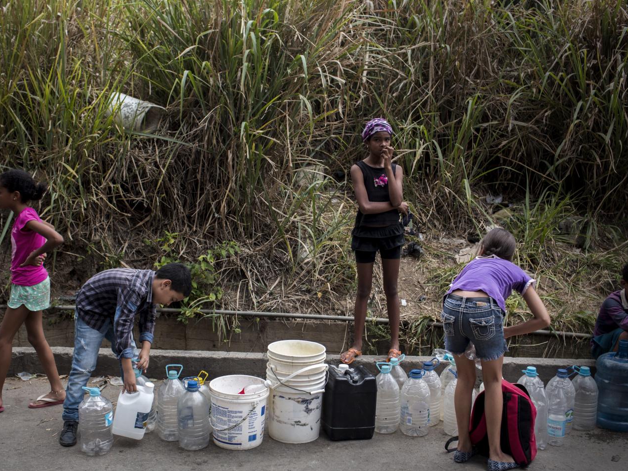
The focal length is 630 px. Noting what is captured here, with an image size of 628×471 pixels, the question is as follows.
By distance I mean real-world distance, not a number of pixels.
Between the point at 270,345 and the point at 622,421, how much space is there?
2.69 metres

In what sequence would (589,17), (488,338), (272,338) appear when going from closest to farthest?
(488,338), (272,338), (589,17)

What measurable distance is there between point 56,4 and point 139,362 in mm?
3940

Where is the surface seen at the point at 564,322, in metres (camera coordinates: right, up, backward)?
(2.30, -0.80, -5.90)

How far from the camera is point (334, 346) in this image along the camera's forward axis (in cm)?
568

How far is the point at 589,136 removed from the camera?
7276 millimetres

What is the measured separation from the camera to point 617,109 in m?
6.86

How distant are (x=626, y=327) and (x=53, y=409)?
4.44 m

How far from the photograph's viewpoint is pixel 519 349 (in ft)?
18.9

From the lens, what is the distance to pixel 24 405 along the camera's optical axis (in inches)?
187

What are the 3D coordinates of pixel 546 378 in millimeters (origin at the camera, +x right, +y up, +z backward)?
(1977, -1220, -5432)

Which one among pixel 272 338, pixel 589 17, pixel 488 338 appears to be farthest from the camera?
pixel 589 17

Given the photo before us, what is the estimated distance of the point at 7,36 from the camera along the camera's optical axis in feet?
19.3

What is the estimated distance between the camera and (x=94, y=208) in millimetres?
6039

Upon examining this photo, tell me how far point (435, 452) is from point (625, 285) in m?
2.19

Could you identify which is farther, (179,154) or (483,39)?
(483,39)

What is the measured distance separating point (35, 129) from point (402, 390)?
13.2 ft

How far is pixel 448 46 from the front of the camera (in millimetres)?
7361

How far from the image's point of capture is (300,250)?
20.2 ft

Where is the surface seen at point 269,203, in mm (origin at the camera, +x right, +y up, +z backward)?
(-441, 313, -6175)

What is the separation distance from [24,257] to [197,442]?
6.06 ft

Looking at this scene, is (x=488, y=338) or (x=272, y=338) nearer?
(x=488, y=338)

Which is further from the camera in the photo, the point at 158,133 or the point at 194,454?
the point at 158,133
